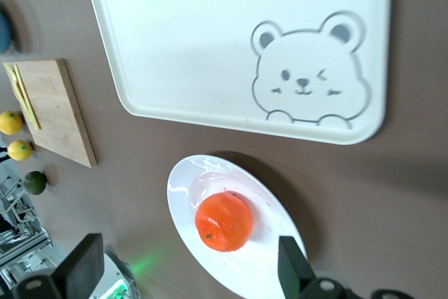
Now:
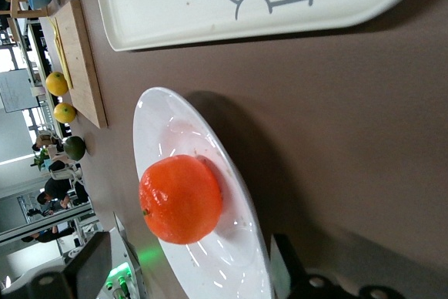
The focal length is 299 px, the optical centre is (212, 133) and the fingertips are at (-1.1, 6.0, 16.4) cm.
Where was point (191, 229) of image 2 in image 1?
[239, 241]
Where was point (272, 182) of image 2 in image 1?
[290, 205]
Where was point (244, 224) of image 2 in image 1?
[270, 230]
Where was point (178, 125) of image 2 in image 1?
[212, 174]
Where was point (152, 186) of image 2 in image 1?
[212, 218]
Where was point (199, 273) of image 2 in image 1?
[230, 268]
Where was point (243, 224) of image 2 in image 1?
[269, 230]
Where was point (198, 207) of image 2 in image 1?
[244, 227]
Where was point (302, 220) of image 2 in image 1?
[311, 223]
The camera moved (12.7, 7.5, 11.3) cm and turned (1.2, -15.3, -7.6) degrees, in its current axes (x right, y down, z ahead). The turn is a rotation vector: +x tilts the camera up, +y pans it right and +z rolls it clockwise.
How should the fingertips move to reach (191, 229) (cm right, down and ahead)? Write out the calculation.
Same point in image 1: (239, 241)
Lens distortion: small
Without the rotation = (239, 241) rotated by (-1.2, 15.3, 7.6) degrees = (307, 263)
Disparity in x = 307 - 191 = 116 px
Pixels from centre = 307 - 212 = 95 px
Depth = (focal length * move right - pixels from centre * move ahead) / disparity = (299 * 12.7 - 95 * 11.3) / 116 = (3797.3 - 1073.5) / 116 = 2723.8 / 116 = 23.5 cm
Right of the camera = (x - centre x) * depth / focal length = (191 - 212) * 23.5 / 299 = -1.7 cm
Down from the camera = (y - centre y) * depth / focal length = (229 - 133) * 23.5 / 299 = 7.5 cm
Offset = (right, down, depth) - fingertips = (-1.7, 7.5, 23.5) - (-1.1, 6.0, 16.4) = (-0.6, 1.5, 7.1) cm
If I closed now, would that point be between the fingertips? no
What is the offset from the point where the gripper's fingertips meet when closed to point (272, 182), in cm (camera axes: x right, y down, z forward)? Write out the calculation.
Same point in image 1: (290, 205)
Lens distortion: small
Without the rotation = (290, 205) rotated by (-1.2, 15.3, 7.6) degrees = (372, 237)
Disparity in x = 372 - 272 = 100 px
Pixels from centre = 372 - 212 = 160 px
Depth = (focal length * move right - pixels from centre * move ahead) / disparity = (299 * 12.7 - 160 * 11.3) / 100 = (3797.3 - 1808) / 100 = 1989.3 / 100 = 19.9 cm
Right of the camera = (x - centre x) * depth / focal length = (272 - 212) * 19.9 / 299 = 4.0 cm
Down from the camera = (y - centre y) * depth / focal length = (182 - 133) * 19.9 / 299 = 3.3 cm
Offset = (right, down, depth) - fingertips = (4.0, 3.3, 19.9) - (-1.1, 6.0, 16.4) = (5.1, -2.7, 3.5) cm
If I closed now, would that point be between the fingertips? no
